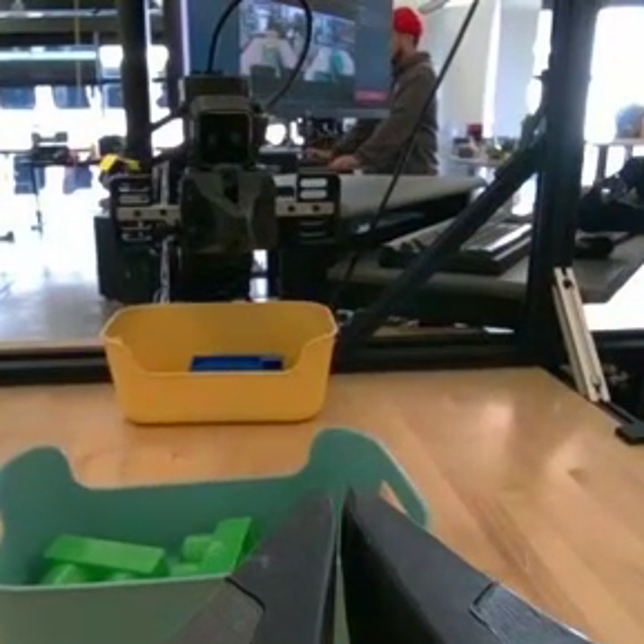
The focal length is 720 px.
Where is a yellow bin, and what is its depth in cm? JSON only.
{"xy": [161, 335], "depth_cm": 69.4}
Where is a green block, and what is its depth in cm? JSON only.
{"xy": [101, 555], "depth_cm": 35.4}
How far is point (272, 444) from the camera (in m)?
0.593
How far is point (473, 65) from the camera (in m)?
4.351
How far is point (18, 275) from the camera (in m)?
4.754
